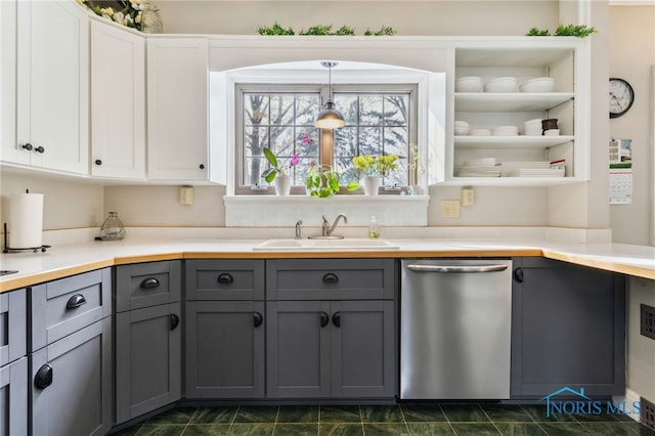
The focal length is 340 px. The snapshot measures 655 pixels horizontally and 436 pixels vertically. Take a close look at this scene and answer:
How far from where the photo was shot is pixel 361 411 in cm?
186

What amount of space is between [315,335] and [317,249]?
46 centimetres

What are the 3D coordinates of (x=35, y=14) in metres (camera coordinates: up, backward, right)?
(0.92, -1.52, -1.32)

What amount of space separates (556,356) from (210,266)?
1960mm

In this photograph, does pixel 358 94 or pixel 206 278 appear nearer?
pixel 206 278

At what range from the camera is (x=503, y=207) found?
251cm

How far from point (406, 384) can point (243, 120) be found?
2.10m

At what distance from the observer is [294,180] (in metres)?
2.56

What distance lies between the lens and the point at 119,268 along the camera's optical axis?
159 cm

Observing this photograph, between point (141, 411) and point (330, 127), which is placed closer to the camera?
point (141, 411)

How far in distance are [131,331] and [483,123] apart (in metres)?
2.59

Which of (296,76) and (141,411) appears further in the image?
(296,76)

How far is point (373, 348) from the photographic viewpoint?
5.98 feet

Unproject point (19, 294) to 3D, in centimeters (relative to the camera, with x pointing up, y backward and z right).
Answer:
(-25, -112, -102)

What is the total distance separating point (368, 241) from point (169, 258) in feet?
4.06

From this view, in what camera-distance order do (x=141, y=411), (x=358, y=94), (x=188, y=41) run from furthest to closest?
(x=358, y=94)
(x=188, y=41)
(x=141, y=411)

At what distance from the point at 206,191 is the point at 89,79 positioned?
0.93 metres

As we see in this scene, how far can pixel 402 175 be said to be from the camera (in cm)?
259

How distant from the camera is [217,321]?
1.80 m

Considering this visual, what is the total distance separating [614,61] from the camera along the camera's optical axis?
7.91 feet

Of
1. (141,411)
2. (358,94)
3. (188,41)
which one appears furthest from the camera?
(358,94)

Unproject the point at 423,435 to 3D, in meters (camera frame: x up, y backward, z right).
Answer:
(-1.08, -1.67, 0.48)

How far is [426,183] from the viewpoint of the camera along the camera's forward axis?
2457 mm
